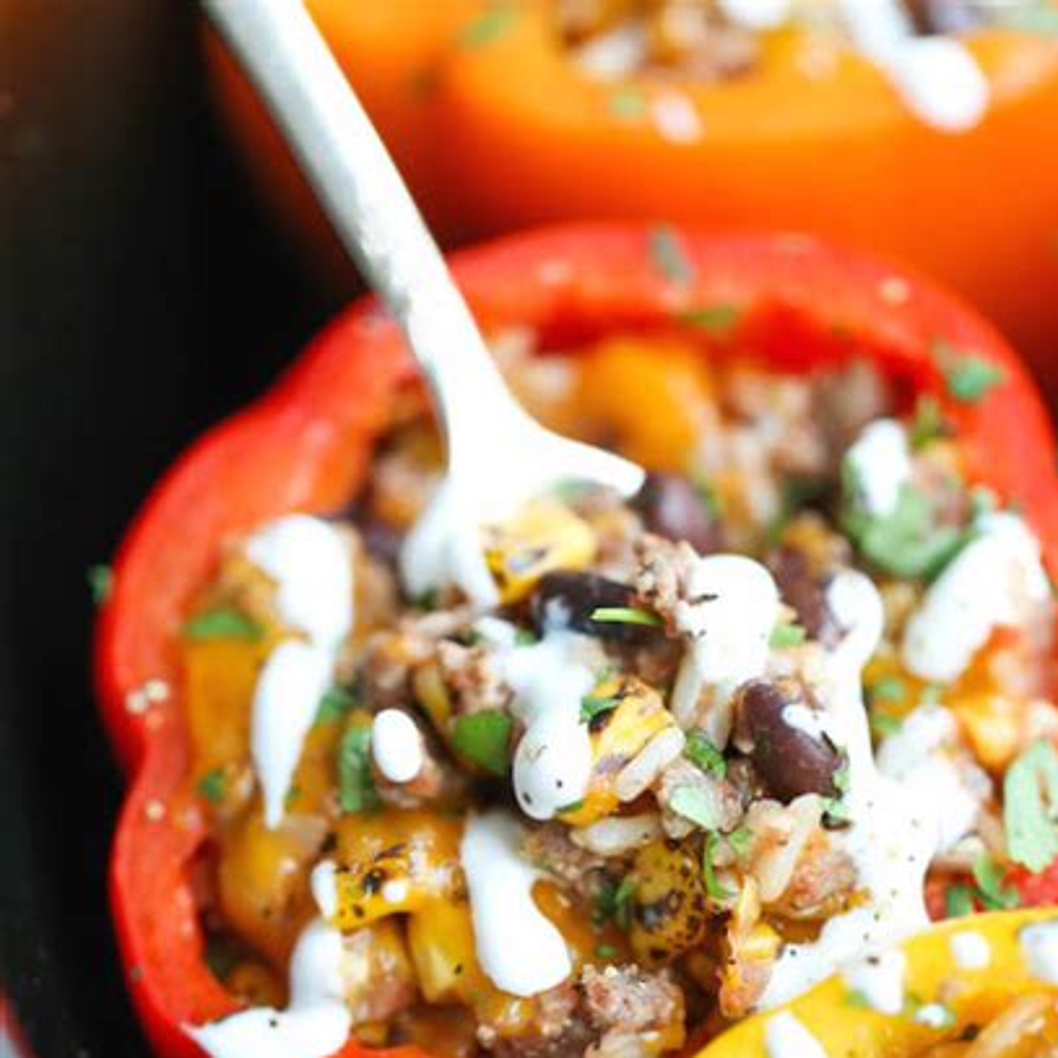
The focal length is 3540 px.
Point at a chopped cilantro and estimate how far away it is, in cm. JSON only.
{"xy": [1048, 804], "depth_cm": 28.0}
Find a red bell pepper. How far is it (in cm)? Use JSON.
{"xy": [315, 461], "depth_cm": 30.0}
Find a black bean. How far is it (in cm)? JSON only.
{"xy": [786, 747], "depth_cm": 26.1}
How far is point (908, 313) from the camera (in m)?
0.303
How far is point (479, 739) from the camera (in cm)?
26.9
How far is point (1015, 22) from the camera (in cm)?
31.8
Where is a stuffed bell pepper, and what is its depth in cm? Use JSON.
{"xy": [599, 718], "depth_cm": 26.1}
